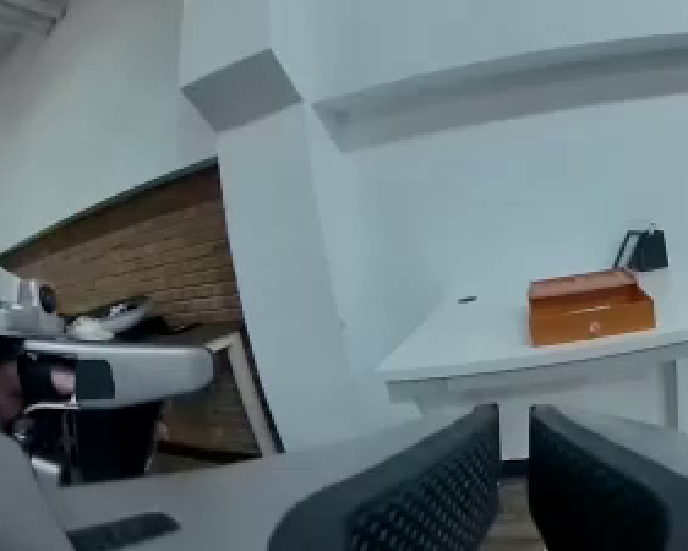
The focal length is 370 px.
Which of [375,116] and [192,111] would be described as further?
[192,111]

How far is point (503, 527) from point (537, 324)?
3.155ft

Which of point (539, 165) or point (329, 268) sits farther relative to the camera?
point (329, 268)

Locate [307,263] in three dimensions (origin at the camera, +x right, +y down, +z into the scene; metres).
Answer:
(-0.125, -0.041, 1.345)

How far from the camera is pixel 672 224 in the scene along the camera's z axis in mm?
883

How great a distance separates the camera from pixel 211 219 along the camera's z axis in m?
1.837

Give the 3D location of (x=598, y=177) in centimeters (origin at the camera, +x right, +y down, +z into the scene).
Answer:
(81.3, -31.7, 98.5)

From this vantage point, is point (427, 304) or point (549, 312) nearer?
point (549, 312)

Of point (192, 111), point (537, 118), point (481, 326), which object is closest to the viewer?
point (481, 326)

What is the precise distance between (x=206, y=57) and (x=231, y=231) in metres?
0.624

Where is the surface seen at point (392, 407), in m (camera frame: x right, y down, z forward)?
(0.168, 0.518, 1.464)

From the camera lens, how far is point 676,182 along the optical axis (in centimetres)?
85.0

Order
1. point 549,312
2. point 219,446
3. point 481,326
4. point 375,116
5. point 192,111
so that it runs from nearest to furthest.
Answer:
point 549,312
point 481,326
point 375,116
point 192,111
point 219,446

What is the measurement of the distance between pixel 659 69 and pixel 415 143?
933 millimetres

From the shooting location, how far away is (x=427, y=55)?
3.447ft

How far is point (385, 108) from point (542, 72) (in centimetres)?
59.2

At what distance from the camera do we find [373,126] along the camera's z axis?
134.7 cm

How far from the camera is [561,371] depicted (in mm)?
602

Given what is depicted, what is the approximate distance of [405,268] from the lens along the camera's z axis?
54.17 inches

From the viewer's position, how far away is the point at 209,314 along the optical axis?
195.4 cm

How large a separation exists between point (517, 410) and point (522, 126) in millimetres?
1058

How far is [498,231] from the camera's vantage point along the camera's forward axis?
3.893 feet

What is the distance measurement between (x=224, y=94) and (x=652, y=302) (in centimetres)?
145.5
